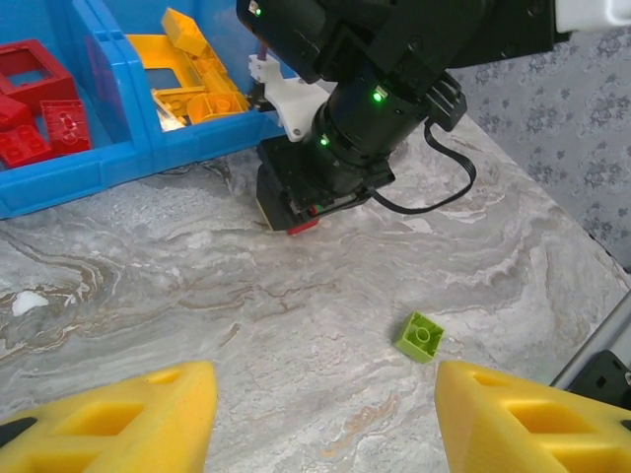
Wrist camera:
- The gripper needs to line up with the lime brick at pixel [420, 336]; what side-to-side move does that take, in mm? Use signs: + is left.
= -85
- How far must the end effector move forward until its tips are level with the lime brick at pixel [420, 336], in mm?
= 203
